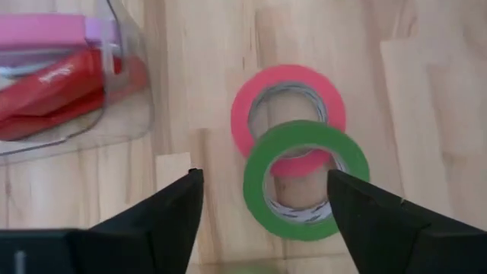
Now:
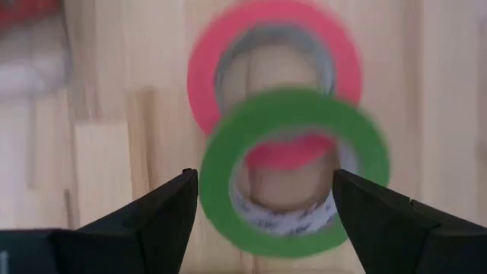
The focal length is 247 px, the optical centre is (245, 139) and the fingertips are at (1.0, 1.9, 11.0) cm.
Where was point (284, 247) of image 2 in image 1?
[304, 232]
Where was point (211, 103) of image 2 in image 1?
[247, 135]
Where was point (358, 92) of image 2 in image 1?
[344, 123]
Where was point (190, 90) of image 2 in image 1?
[232, 127]
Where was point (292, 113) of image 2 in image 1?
[299, 138]
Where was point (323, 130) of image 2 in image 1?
[320, 147]
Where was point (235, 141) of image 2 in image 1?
[265, 157]
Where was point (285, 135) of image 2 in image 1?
[297, 153]
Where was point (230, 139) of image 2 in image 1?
[262, 157]
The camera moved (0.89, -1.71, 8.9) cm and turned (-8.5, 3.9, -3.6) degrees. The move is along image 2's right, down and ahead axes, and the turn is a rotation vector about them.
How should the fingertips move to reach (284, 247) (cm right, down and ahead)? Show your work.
Same point in image 1: (304, 232)
Lens distortion: small
With the camera's turn undone = (304, 232) rotated by (8.5, -3.9, 3.6) degrees = (280, 194)
Shift in y = 194 − 247 = -53 px
Pixels from centre = 194 − 139 = 55 px
Depth = (focal length × move down − pixels from centre × move ahead) ÷ shift = (247 × (-1.71) − 55 × 8.9) ÷ (-53) = (-422.37 − 489.5) ÷ (-53) = -911.87 ÷ (-53) = 17.2 cm
Right of the camera = (x − centre x) × depth ÷ focal length = (284 − 245) × 17.2 ÷ 247 = 2.7 cm
Down from the camera = (y − centre y) × depth ÷ focal length = (247 − 139) × 17.2 ÷ 247 = 7.5 cm
Offset = (right, down, depth) − fingertips = (2.7, 7.5, 17.2) − (1.0, 1.9, 11.0) = (1.7, 5.6, 6.2) cm
Between the fingers? no
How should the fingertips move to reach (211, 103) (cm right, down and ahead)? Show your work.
Same point in image 1: (247, 135)
Lens distortion: small
With the camera's turn undone = (247, 135) rotated by (8.5, -3.9, 3.6) degrees = (231, 98)
Shift in x = 231 − 211 = 20 px
Pixels from centre = 231 − 245 = -14 px
Depth = (focal length × move right − pixels from centre × move ahead) ÷ shift = (247 × 0.89 − (-14) × 8.9) ÷ 20 = (219.83 − (-124.6)) ÷ 20 = 344.43 ÷ 20 = 17.2 cm
Right of the camera = (x − centre x) × depth ÷ focal length = (211 − 245) × 17.2 ÷ 247 = -2.4 cm
Down from the camera = (y − centre y) × depth ÷ focal length = (103 − 139) × 17.2 ÷ 247 = -2.5 cm
Offset = (right, down, depth) − fingertips = (-2.4, -2.5, 17.2) − (1.0, 1.9, 11.0) = (-3.4, -4.4, 6.2) cm
Between the fingers? no
